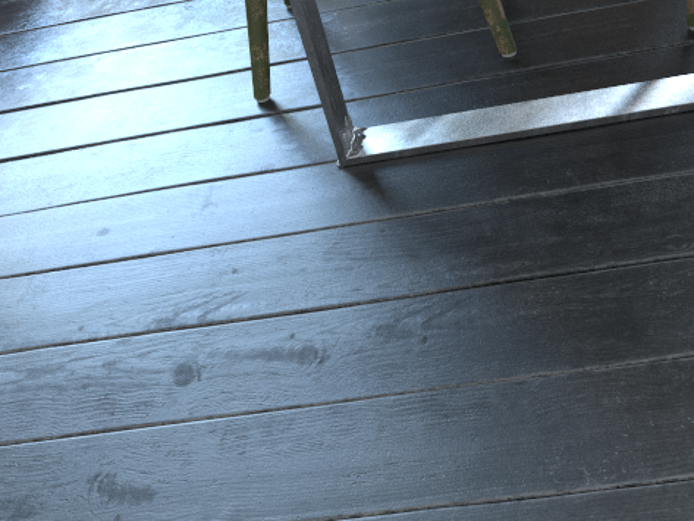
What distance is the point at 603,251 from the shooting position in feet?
4.96

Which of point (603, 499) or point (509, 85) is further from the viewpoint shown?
point (509, 85)

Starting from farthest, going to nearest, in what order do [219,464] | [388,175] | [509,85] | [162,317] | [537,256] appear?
[509,85]
[388,175]
[162,317]
[537,256]
[219,464]

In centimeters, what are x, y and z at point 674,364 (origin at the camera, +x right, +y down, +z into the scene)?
(34, 11, 132)

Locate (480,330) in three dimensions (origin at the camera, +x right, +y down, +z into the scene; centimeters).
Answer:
(15, 8, 146)

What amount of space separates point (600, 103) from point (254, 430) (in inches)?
27.3

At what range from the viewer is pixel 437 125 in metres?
1.83

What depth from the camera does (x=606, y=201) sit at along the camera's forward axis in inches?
62.7

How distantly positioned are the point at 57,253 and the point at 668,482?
3.21ft

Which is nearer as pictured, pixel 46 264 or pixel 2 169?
pixel 46 264

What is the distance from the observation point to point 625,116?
1.73 m

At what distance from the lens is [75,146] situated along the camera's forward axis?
6.93 feet

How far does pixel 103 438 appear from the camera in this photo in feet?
4.85

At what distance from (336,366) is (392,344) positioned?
7 centimetres

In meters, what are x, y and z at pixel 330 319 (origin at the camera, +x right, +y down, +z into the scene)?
(-0.02, 0.07, 1.55)

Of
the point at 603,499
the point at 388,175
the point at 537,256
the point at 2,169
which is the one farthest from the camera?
the point at 2,169

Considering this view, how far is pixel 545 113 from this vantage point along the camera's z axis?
1.78 metres

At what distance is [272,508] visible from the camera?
1316 mm

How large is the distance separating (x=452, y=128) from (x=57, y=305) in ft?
1.93

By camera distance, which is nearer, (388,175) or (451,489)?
(451,489)

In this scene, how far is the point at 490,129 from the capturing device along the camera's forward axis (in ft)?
5.85

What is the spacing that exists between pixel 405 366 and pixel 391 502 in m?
0.20

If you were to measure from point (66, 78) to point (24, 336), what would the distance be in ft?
2.57
